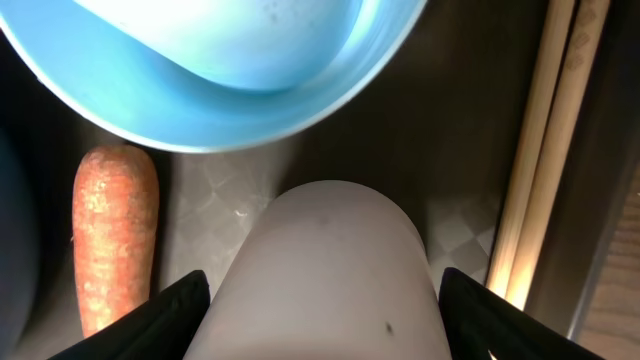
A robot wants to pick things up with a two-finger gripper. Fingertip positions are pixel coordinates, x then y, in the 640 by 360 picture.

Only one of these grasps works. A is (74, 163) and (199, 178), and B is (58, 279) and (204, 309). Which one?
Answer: A

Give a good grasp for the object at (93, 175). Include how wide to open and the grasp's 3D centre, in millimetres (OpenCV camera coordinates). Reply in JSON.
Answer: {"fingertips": [[128, 123], [143, 325]], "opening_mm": 87, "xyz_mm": [-75, 21, 133]}

